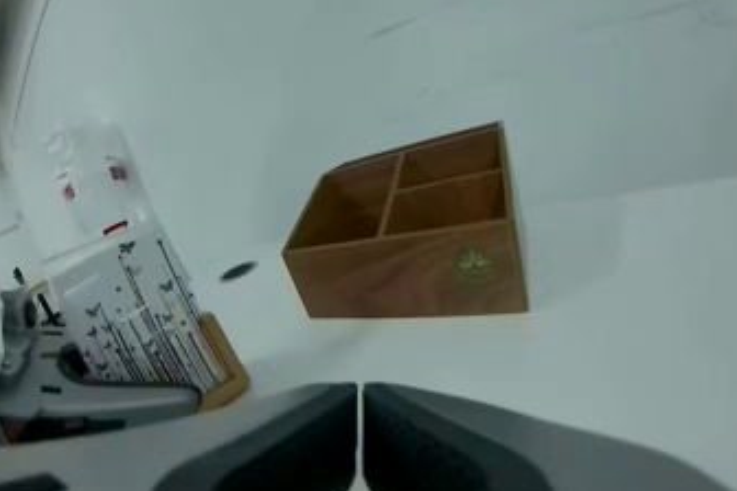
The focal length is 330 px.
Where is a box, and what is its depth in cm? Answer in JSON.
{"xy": [413, 235], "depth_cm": 23.0}
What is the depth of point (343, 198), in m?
0.364
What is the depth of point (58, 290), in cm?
17.9
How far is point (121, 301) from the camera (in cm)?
20.6
